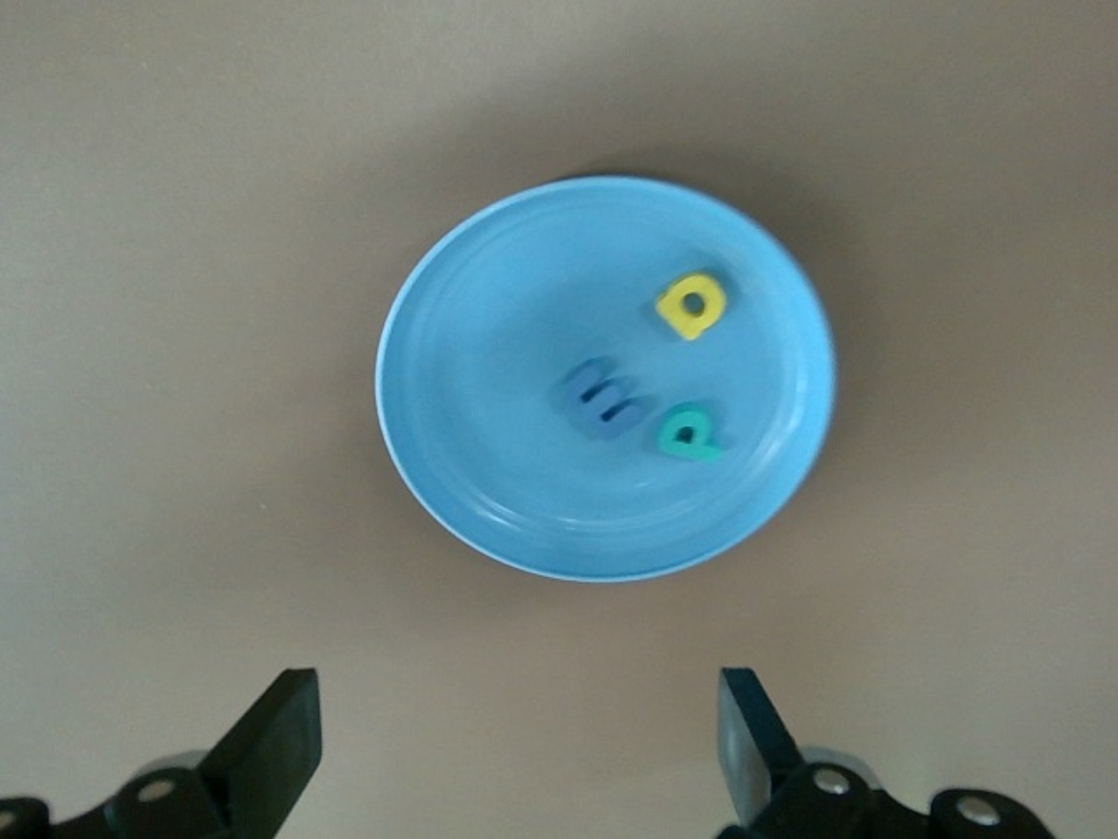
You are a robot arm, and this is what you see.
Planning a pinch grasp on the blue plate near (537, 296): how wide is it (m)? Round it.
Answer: Approx. 0.19 meters
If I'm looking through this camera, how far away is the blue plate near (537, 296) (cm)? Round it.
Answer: Approx. 29 centimeters
